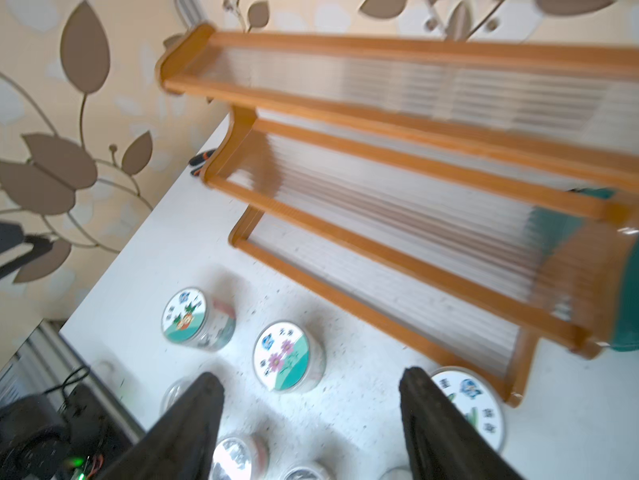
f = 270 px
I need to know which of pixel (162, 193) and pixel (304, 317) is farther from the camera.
Pixel (162, 193).
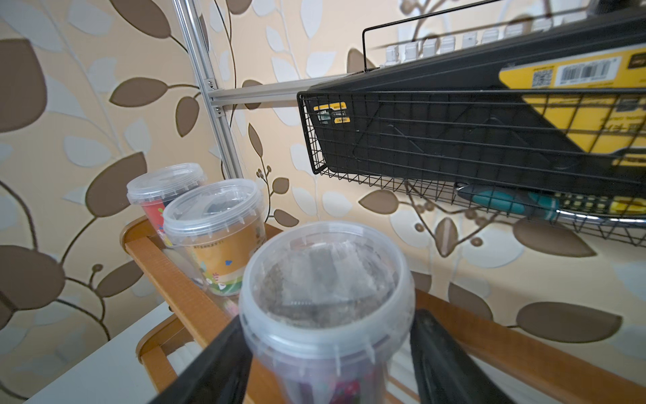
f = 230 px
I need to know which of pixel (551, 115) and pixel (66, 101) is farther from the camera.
Pixel (66, 101).
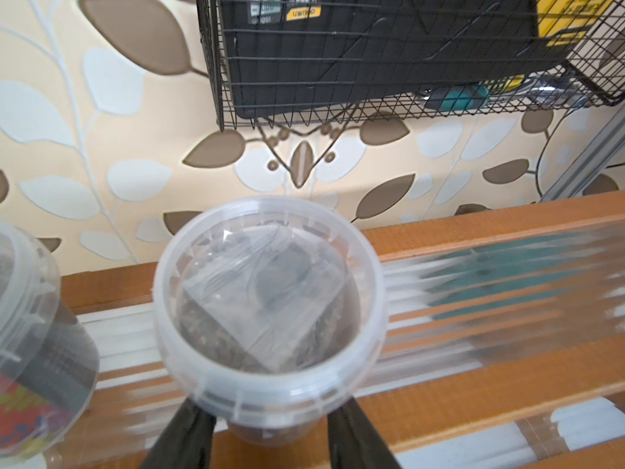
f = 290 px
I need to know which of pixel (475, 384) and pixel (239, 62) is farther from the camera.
Pixel (239, 62).
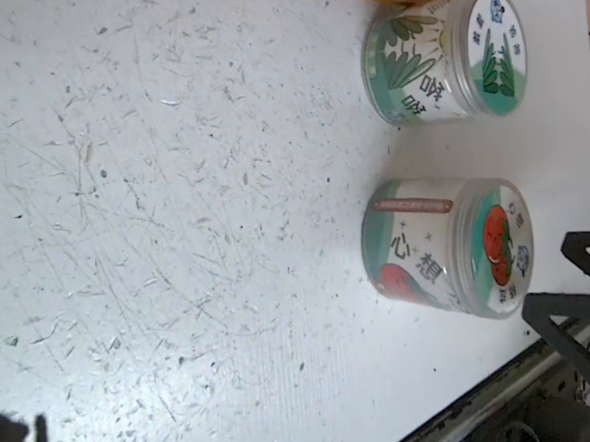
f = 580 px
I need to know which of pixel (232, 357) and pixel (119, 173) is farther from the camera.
Pixel (232, 357).
